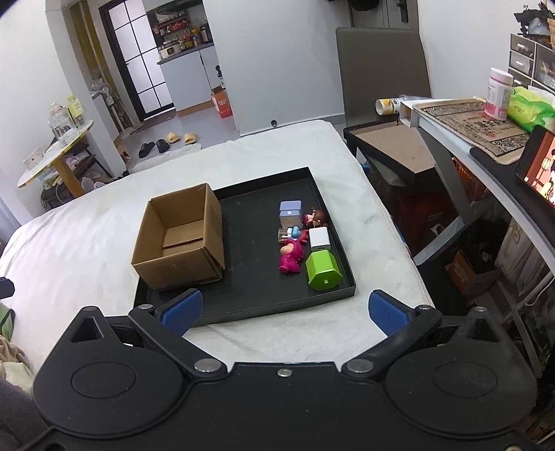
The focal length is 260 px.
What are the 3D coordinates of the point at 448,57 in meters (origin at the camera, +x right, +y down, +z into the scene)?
(0.617, -0.646, 0.676)

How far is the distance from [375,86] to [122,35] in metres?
3.457

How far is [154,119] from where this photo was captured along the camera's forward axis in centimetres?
299.3

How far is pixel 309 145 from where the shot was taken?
30.87 inches

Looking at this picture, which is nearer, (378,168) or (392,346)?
(392,346)

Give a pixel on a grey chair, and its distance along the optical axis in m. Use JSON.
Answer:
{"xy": [382, 62], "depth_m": 0.816}

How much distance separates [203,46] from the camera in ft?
7.291

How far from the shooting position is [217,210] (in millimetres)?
553

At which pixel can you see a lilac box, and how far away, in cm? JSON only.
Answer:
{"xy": [290, 213], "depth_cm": 52.6}

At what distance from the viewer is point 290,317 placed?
413 millimetres

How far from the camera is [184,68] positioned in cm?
235.4

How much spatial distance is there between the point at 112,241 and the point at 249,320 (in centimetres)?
52.7

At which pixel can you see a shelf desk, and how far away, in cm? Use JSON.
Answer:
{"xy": [461, 125], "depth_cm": 32.1}

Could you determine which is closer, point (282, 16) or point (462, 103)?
point (462, 103)

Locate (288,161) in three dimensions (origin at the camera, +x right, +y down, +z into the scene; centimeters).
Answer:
(0.9, -19.7, 74.5)

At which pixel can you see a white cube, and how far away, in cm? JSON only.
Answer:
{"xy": [320, 237], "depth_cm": 50.2}

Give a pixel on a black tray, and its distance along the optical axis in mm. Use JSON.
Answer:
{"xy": [250, 298], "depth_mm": 454}

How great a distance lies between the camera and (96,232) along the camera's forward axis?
0.709 metres

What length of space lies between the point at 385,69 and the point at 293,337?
988 millimetres

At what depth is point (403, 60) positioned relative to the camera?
2.659 ft

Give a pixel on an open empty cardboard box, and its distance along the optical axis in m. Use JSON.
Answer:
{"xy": [180, 238], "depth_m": 0.578}

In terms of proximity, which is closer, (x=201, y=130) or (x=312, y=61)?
(x=312, y=61)

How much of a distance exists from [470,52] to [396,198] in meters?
0.617
